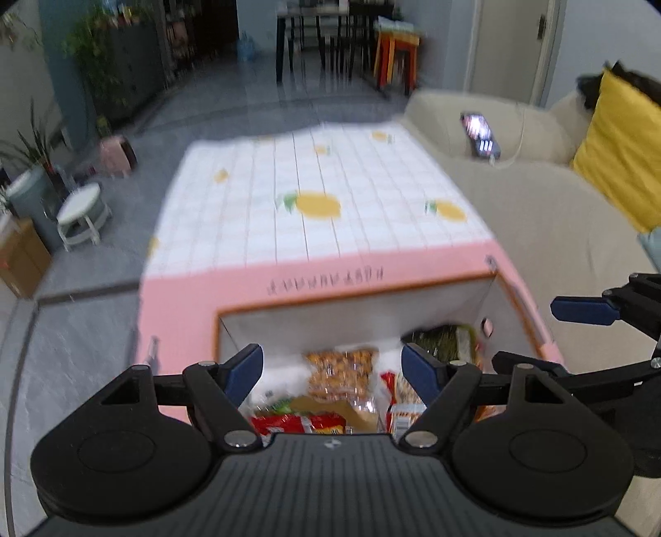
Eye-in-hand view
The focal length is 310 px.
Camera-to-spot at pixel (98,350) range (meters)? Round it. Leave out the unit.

0.76

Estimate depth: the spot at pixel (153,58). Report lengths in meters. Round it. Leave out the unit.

2.27

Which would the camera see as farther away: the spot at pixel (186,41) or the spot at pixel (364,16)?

spot at pixel (186,41)

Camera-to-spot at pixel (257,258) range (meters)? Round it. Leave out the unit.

0.46

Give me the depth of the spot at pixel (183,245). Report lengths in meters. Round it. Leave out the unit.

0.48

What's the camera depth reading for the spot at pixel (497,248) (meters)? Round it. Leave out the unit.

0.48

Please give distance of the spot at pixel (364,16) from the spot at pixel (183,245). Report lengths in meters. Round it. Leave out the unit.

2.78

